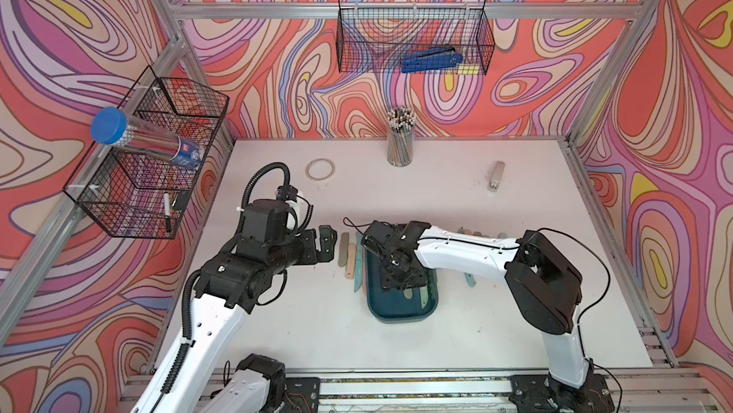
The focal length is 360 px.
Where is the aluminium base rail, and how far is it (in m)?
(362, 394), 0.760 m
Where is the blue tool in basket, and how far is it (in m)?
(434, 58), 0.833 m
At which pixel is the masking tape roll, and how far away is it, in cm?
(316, 159), 117.4 cm
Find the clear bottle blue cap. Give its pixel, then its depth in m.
(110, 125), 0.633 m
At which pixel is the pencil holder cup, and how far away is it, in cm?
(400, 121), 102.5 cm
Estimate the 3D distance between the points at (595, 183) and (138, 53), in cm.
131.6
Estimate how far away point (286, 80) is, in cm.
109.7
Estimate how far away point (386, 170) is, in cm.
116.2
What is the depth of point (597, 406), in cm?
73.1
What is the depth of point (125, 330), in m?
0.769
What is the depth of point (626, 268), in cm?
98.2
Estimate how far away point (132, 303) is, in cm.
79.5
